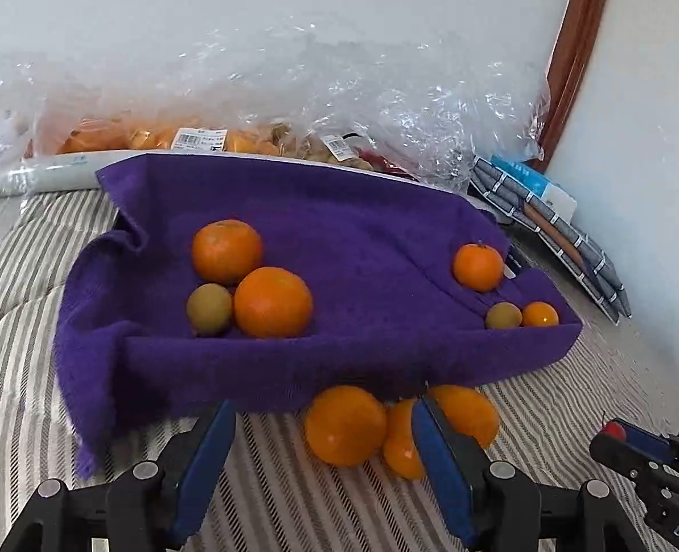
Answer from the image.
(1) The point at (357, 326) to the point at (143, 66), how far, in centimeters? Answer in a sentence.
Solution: The vector from the point at (357, 326) to the point at (143, 66) has a length of 38.3 centimeters.
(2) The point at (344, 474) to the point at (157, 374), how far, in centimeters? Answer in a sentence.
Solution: The vector from the point at (344, 474) to the point at (157, 374) has a length of 8.8 centimeters.
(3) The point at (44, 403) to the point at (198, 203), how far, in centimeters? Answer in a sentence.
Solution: The vector from the point at (44, 403) to the point at (198, 203) has a length of 18.9 centimeters.
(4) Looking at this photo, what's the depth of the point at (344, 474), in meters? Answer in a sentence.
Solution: Relative to the camera, the point at (344, 474) sits at a depth of 0.133 meters.
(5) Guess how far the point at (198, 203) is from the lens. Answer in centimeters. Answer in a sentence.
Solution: Seen from the camera, the point at (198, 203) lies at a depth of 25.7 centimeters.
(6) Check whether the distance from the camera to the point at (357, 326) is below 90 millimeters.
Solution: No.
